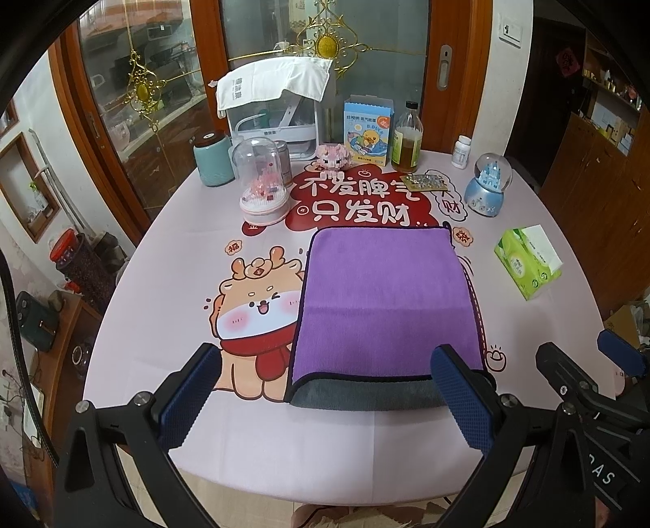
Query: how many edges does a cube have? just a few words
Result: 12 edges
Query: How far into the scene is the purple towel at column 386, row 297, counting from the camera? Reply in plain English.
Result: About 38.9 centimeters from the camera.
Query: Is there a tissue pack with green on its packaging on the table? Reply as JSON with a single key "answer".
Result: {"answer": "yes"}
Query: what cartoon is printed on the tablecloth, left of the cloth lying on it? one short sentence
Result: It's a winking cartoon animal with antlers and a red scarf.
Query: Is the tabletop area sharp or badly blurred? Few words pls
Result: Reasonably sharp, not badly blurred
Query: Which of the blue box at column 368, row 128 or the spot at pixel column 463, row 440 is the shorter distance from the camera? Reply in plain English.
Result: The spot at pixel column 463, row 440 sits closer.
